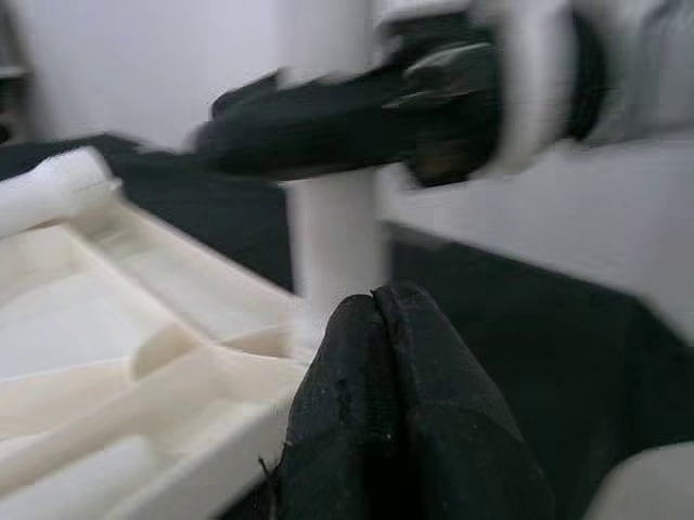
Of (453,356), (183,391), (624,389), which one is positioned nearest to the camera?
(453,356)

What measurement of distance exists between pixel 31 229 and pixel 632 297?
46.5 cm

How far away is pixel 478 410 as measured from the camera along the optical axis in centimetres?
6.1

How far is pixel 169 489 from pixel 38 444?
0.196ft

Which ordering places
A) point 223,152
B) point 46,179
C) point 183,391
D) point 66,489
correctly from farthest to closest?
1. point 46,179
2. point 183,391
3. point 66,489
4. point 223,152

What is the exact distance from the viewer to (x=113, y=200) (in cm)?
37.5

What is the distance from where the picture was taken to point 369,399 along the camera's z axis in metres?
0.06

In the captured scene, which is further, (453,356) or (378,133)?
(378,133)

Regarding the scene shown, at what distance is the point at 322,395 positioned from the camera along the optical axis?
0.06 meters

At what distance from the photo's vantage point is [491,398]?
63 millimetres

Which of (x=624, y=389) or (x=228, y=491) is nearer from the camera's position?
(x=228, y=491)

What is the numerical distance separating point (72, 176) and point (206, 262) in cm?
14.7

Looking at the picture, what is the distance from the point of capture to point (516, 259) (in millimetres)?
378

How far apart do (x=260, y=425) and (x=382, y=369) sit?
144mm

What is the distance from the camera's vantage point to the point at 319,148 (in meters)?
0.13

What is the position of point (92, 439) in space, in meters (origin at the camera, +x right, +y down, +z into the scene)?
(-0.106, 0.074, 0.181)

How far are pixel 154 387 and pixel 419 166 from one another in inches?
6.19

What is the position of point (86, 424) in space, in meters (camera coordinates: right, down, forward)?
(-0.112, 0.069, 0.186)

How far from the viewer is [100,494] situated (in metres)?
0.15

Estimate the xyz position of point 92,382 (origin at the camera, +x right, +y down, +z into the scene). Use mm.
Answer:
(-126, 60, 214)

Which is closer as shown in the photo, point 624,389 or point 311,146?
point 311,146

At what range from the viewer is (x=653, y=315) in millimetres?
329

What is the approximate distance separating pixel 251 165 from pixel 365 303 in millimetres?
65
